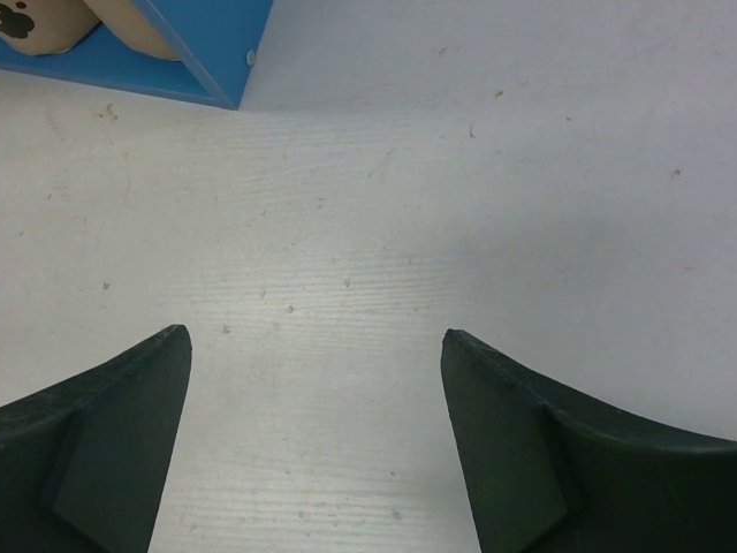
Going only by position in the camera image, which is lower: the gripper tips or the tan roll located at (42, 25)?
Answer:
the gripper tips
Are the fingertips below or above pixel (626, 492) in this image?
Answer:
above
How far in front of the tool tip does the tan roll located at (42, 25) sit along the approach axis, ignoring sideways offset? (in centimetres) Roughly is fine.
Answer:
26
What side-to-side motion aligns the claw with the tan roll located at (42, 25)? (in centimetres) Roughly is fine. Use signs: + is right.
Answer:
-19
